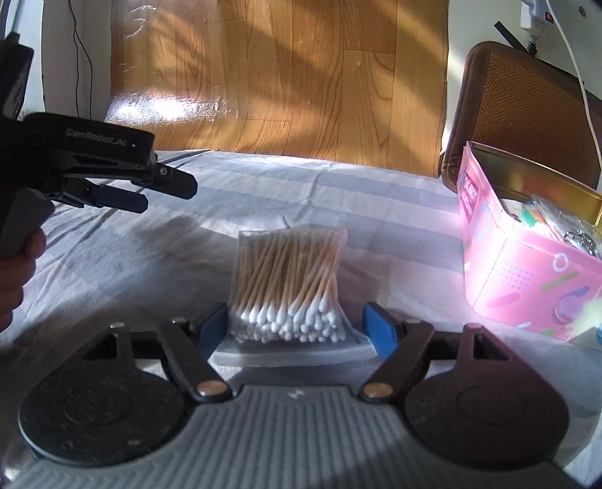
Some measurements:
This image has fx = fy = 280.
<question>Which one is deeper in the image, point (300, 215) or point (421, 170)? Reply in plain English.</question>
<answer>Point (421, 170) is the more distant one.</answer>
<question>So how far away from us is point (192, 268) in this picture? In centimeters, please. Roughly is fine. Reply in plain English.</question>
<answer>It's 20 cm away.</answer>
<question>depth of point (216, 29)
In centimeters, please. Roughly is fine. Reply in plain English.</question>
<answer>It's 41 cm away.</answer>
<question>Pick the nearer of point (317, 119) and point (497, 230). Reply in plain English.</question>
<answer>I'd say point (497, 230).</answer>
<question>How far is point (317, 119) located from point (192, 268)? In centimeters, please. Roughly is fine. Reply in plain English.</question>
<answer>38 cm</answer>
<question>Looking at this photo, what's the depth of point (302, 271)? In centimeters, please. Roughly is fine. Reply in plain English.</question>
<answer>The depth is 14 cm.</answer>
